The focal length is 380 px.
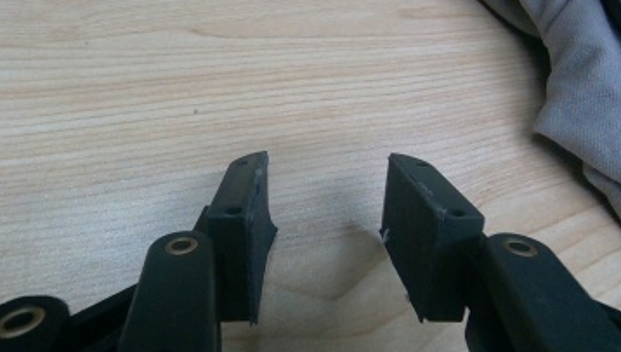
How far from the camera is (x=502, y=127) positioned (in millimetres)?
145

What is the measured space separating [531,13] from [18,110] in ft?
0.65

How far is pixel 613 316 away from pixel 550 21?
13.4 centimetres

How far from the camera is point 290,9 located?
16.1 cm

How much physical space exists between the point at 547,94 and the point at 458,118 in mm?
39

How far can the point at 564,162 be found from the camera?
0.14 m

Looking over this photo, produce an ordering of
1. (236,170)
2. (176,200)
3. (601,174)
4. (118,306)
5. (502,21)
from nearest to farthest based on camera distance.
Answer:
1. (118,306)
2. (236,170)
3. (176,200)
4. (601,174)
5. (502,21)

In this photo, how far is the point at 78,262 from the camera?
98 mm

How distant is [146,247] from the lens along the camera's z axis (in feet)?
0.34

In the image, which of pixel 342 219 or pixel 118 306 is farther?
pixel 342 219

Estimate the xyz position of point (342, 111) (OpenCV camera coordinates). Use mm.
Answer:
(11, -23, 137)

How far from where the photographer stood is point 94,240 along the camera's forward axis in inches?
4.01

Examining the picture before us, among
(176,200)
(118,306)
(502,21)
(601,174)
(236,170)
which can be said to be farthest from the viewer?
(502,21)

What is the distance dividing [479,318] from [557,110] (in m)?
0.10

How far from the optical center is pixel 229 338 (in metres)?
0.10

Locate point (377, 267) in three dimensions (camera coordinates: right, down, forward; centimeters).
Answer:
(1.9, 2.7, 11.0)

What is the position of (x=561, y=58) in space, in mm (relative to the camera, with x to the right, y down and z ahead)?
(96, -45, 148)

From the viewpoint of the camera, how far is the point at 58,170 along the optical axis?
11.0 centimetres

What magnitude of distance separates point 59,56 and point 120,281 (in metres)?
0.09

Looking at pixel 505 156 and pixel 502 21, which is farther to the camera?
pixel 502 21

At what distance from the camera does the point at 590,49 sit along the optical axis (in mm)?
139

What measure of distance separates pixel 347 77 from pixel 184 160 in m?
0.07

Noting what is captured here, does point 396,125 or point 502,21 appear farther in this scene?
point 502,21
